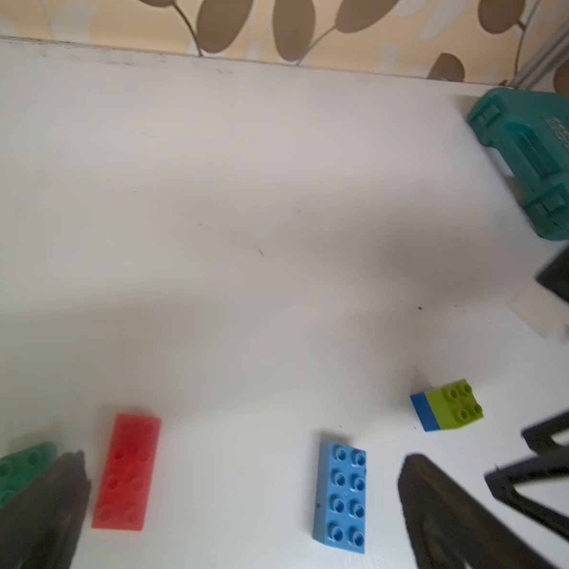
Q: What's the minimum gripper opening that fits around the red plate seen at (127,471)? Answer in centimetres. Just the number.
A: 3.2
